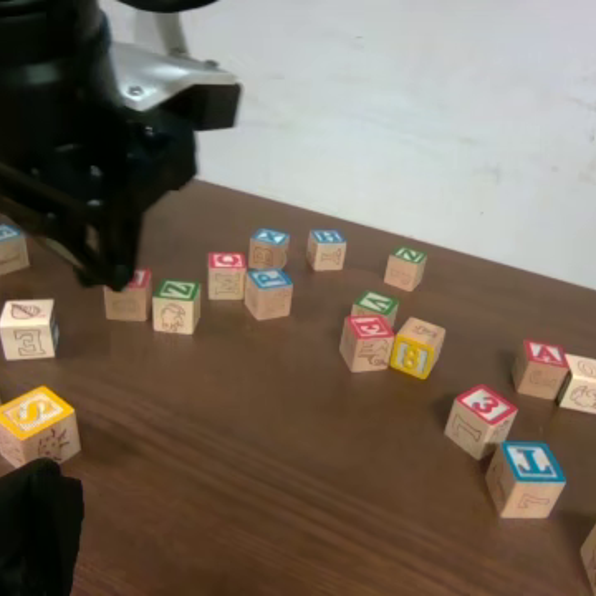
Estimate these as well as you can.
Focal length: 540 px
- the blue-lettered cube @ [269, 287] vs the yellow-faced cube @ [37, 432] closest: the yellow-faced cube
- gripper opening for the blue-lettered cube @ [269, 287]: 3.8 cm
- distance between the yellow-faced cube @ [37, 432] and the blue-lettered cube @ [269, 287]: 20.4 cm
